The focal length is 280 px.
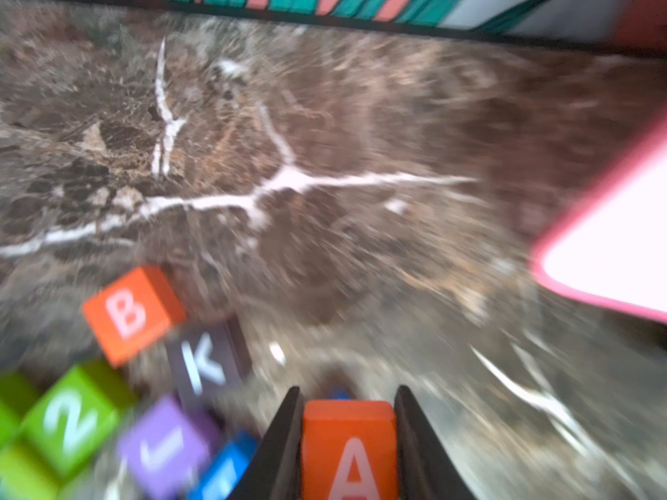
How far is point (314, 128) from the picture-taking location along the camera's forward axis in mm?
155

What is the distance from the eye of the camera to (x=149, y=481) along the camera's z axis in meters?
0.127

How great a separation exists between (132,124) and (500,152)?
20.3cm

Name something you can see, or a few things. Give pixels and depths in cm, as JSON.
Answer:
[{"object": "block", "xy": [349, 452], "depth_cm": 8.2}]

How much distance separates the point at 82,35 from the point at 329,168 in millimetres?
152

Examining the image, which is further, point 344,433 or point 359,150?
point 359,150

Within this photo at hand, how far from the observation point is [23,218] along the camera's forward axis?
0.151m

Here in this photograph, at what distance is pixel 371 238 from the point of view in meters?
0.151

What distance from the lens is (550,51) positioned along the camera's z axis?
15.9cm

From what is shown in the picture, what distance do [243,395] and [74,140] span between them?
0.153 meters

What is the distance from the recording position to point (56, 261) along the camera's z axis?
0.149 m

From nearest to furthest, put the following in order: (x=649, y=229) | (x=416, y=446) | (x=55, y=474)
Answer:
(x=416, y=446) < (x=649, y=229) < (x=55, y=474)

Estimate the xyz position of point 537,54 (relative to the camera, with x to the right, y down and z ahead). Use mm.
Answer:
(123, -110, 159)

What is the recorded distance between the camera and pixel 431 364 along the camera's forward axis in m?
0.146

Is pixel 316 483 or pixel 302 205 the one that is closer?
pixel 316 483

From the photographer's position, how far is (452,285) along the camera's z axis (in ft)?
0.488

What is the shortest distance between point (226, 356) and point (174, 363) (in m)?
0.023

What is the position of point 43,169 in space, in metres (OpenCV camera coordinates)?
(-0.150, -0.039, 0.153)
